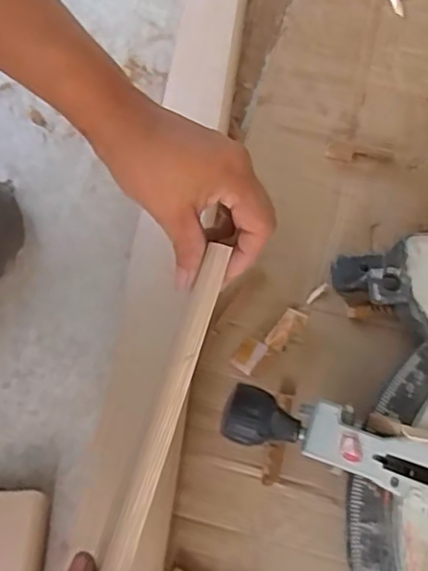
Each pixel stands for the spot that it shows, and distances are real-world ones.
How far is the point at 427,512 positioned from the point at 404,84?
0.394 m

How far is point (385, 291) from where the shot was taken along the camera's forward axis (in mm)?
472

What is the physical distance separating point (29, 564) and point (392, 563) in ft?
0.860

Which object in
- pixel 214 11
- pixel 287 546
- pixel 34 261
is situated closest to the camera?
pixel 287 546

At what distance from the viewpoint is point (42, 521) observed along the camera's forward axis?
52.4cm

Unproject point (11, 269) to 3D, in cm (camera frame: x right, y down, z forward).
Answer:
(-17.5, -2.1, 57.3)

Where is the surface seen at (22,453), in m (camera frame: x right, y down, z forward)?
(-0.144, 0.122, 0.539)

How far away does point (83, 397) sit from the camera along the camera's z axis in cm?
54.7

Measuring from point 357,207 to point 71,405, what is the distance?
30.0 cm

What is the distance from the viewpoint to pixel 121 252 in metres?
0.578

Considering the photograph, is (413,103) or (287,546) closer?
(287,546)

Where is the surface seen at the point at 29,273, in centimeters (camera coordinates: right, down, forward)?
(-16.0, -1.7, 57.2)

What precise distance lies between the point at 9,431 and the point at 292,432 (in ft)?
0.763

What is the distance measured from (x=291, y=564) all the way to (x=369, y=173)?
0.331 metres

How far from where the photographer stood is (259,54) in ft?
2.041

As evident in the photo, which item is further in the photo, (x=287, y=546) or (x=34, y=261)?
(x=34, y=261)

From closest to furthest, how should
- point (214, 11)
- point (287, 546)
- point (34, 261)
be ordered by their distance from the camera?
point (287, 546) < point (34, 261) < point (214, 11)

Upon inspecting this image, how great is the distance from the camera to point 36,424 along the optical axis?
21.40 inches

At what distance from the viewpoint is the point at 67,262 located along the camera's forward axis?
574mm

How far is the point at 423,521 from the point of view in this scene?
0.431 m

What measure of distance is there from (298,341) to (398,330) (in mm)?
90

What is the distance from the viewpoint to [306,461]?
511 mm

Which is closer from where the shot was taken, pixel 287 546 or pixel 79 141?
pixel 287 546
